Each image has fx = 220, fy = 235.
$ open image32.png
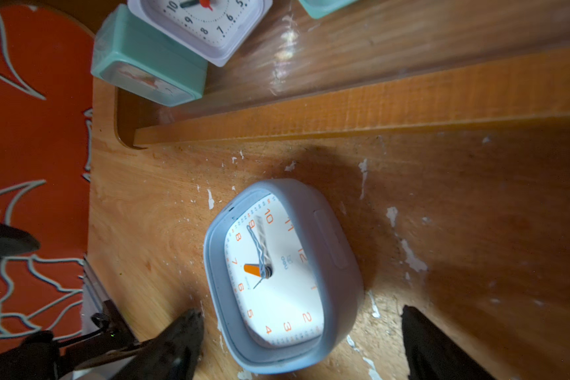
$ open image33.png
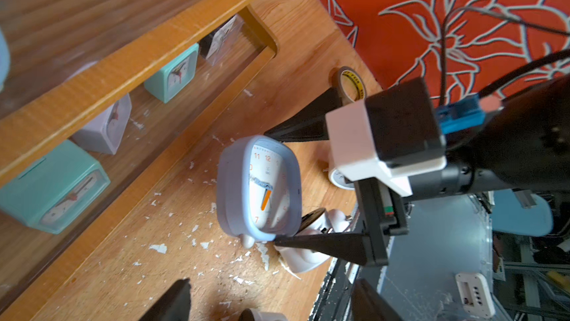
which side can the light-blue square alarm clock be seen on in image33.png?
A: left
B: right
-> A
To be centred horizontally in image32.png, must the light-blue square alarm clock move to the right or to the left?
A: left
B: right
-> B
